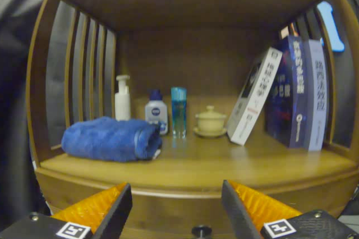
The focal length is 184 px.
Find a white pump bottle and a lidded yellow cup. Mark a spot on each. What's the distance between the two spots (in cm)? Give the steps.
White pump bottle: at (122, 99), depth: about 47.2 cm
Lidded yellow cup: at (210, 121), depth: about 43.1 cm
Difference in the image plane: about 23.4 cm
Depth difference = 47.2 - 43.1 = 4.1 cm
Total distance = sqrt(difference in the image plane^2 + depth difference^2) = sqrt(23.4^2 + 4.1^2) = 23.8 cm
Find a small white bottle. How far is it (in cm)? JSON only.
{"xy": [156, 112], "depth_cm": 48.1}
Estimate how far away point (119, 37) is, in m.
0.53
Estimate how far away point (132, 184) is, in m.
0.22
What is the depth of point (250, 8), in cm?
34.9
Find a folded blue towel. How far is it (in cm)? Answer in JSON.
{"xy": [112, 139], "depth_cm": 27.3}
